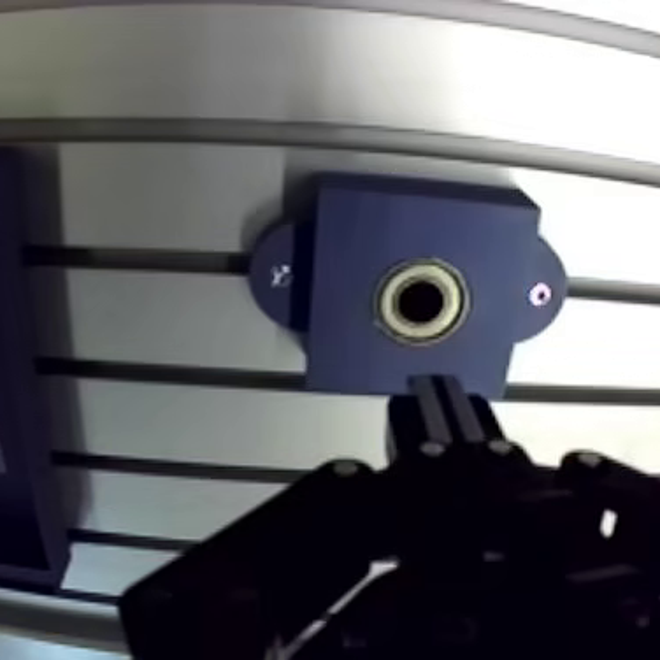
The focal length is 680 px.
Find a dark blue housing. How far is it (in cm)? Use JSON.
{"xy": [348, 246], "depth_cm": 22.0}
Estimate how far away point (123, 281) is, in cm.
25.2
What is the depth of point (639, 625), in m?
0.077
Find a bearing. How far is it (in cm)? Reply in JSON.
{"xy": [423, 302], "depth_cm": 23.0}
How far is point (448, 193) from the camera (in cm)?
21.8
